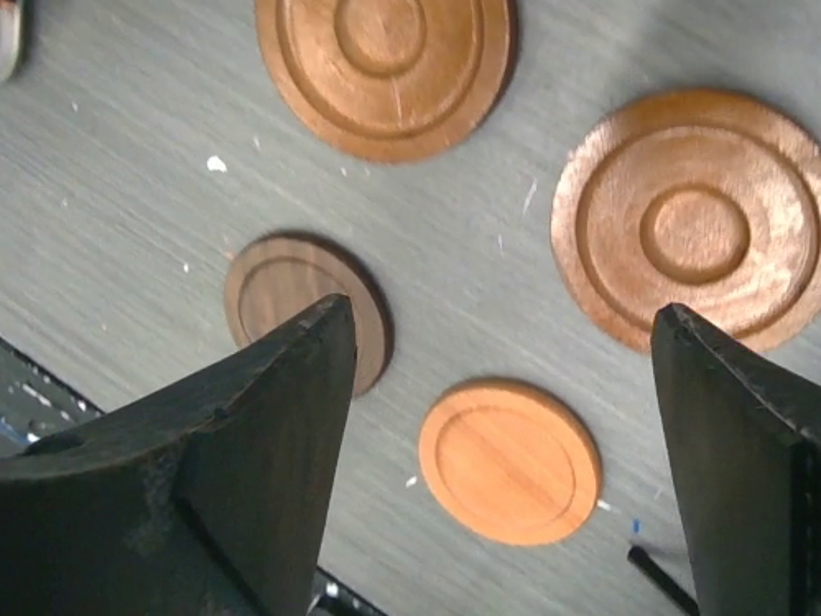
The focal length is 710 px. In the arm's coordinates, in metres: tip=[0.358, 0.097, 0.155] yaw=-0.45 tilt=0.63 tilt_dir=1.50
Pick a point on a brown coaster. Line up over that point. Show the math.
Brown coaster: at (382, 2)
Going straight down, the gripper lands at: (599, 179)
Offset right in the image ≈ -0.087 m
Offset up in the image ≈ 0.066 m
Image right, in the arm's axes = (cos(yaw), sin(yaw)) = (cos(-0.45), sin(-0.45)) = (0.900, -0.435)
Image up, in the arm's axes = (-sin(yaw), cos(yaw)) = (0.435, 0.900)
Move = offset right * image right + offset up * image up = -0.087 * (0.900, -0.435) + 0.066 * (0.435, 0.900) = (-0.050, 0.097) m
New position = tip + move = (0.358, 0.097) + (-0.050, 0.097) = (0.308, 0.194) m
Length of the move = sqrt((-0.050)^2 + 0.097^2) = 0.109 m
Lined up to begin with (within 0.02 m)? 0.109 >= 0.02, so no
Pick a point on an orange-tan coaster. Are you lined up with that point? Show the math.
Orange-tan coaster: at (507, 452)
Going straight down, the gripper lands at: (599, 179)
Offset right in the image ≈ -0.040 m
Offset up in the image ≈ -0.135 m
Image right, in the arm's axes = (cos(yaw), sin(yaw)) = (cos(-0.45), sin(-0.45)) = (0.900, -0.435)
Image up, in the arm's axes = (-sin(yaw), cos(yaw)) = (0.435, 0.900)
Move = offset right * image right + offset up * image up = -0.040 * (0.900, -0.435) + (-0.135) * (0.435, 0.900) = (-0.095, -0.104) m
New position = tip + move = (0.358, 0.097) + (-0.095, -0.104) = (0.263, -0.007) m
Length of the move = sqrt((-0.095)^2 + (-0.104)^2) = 0.141 m
Lined up (within 0.02 m)? 0.141 >= 0.02, so no
